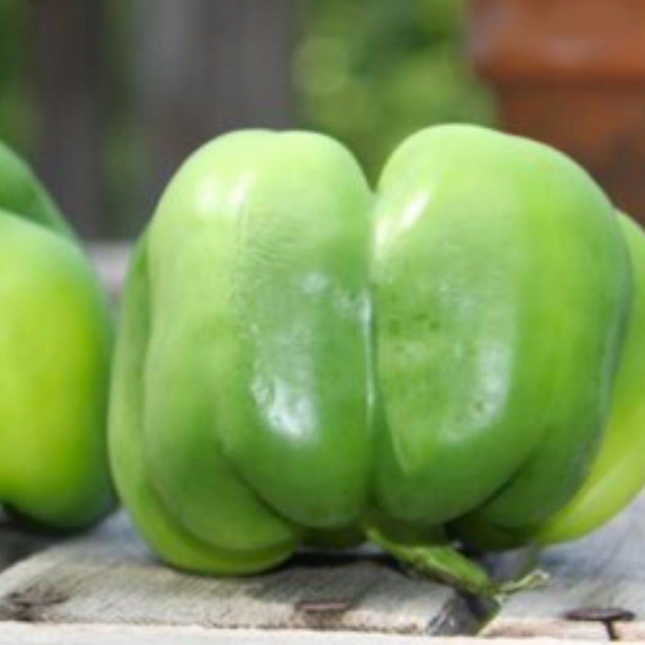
depth to the pepper stem at (442, 558): 634 millimetres.
camera range to the surface at (565, 422): 620 millimetres.
the surface at (141, 467) distance from lens: 653 millimetres.
depth of the surface at (228, 522): 632 millimetres.
the surface at (345, 310) observed depth: 620 millimetres.
